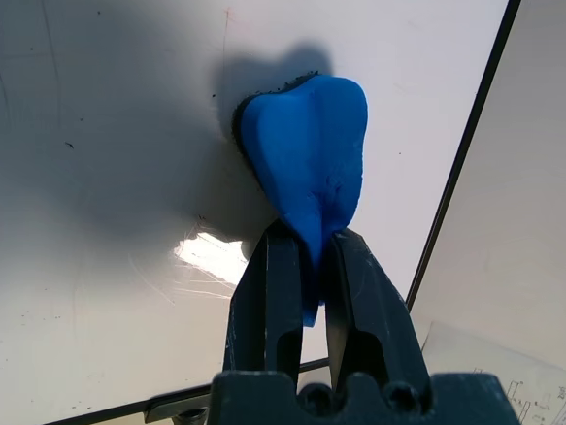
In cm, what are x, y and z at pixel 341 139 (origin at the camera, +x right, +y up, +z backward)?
(1.6, 2.0, -10.6)

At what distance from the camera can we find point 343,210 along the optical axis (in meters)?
0.11

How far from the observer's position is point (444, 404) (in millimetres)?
62

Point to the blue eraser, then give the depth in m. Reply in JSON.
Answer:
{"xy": [309, 158], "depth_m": 0.104}

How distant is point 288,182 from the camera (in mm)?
103

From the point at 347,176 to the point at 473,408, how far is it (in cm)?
6.4

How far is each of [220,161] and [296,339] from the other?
0.06 m

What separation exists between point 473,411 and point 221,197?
83 millimetres

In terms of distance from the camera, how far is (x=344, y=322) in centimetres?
8.7

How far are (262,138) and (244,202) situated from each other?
0.100 feet

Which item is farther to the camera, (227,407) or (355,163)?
(355,163)

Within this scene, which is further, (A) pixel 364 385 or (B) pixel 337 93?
(B) pixel 337 93

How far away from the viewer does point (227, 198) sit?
0.12 metres

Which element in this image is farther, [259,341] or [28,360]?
[28,360]

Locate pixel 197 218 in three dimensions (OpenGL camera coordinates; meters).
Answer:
(-0.026, -0.002, -0.116)

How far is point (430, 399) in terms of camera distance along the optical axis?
64 millimetres

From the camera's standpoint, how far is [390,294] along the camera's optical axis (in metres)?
0.09

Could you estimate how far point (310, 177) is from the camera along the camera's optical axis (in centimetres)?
10.5
